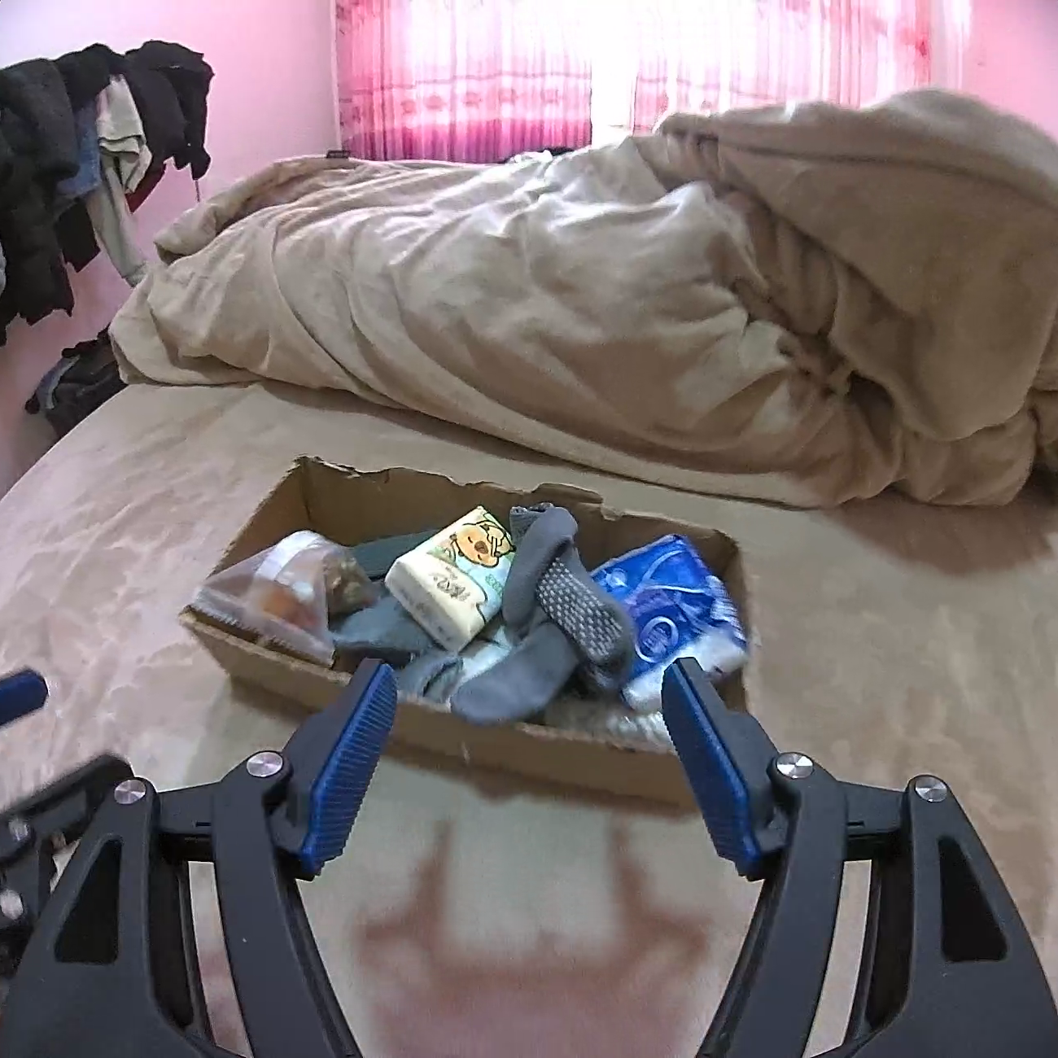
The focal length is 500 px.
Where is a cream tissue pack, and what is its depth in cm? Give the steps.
Position in the image: (454, 583)
Edge pixels: (428, 538), (497, 616)
Apparent span = sqrt((497 - 428)^2 + (616 - 538)^2) = 104 px
Physical span: about 4.7 cm
Distance from the camera = focal length * physical span / apparent span = 500 * 4.7 / 104 = 22.6 cm
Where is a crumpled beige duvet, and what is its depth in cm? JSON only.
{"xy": [659, 309], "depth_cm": 31.3}
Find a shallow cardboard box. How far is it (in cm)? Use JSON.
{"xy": [454, 741], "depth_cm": 19.5}
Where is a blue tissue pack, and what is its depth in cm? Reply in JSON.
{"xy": [666, 607], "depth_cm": 21.0}
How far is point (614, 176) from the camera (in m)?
0.45
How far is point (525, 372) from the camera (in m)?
0.36
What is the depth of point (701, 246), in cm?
29.7
